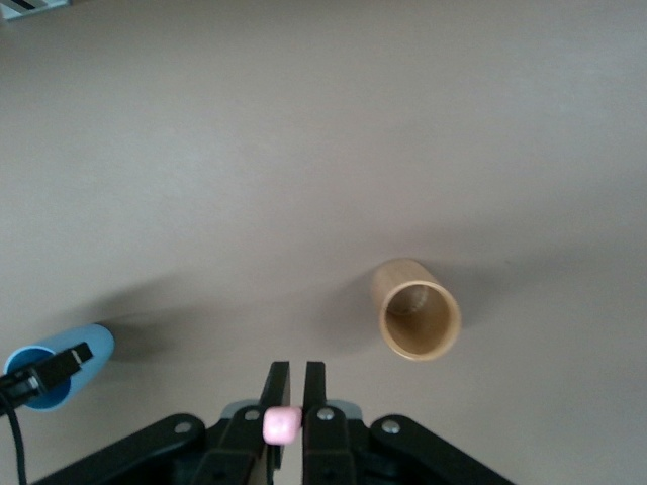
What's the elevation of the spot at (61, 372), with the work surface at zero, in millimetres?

Its height is 139 mm.

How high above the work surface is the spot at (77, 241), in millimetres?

Its height is 0 mm.

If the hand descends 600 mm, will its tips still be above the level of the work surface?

no

